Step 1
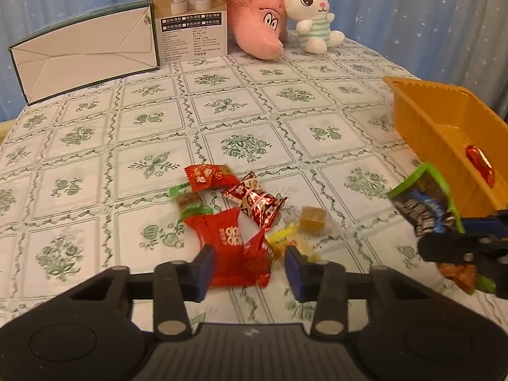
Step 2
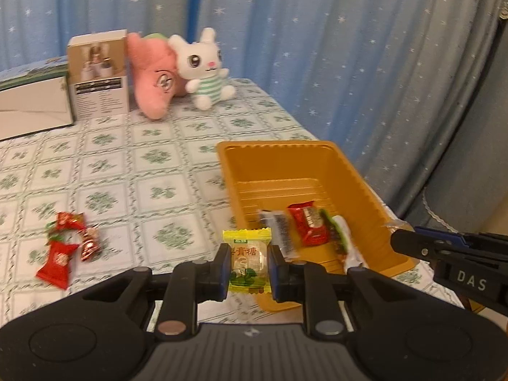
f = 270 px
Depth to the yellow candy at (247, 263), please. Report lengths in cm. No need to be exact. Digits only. 15
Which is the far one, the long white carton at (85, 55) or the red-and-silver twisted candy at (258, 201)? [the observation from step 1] long white carton
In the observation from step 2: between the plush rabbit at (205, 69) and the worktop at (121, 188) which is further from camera plush rabbit
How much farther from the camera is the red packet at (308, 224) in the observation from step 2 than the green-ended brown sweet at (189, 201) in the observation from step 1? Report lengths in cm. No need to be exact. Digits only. 14
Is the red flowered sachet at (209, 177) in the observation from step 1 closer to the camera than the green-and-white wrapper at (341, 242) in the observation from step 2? yes
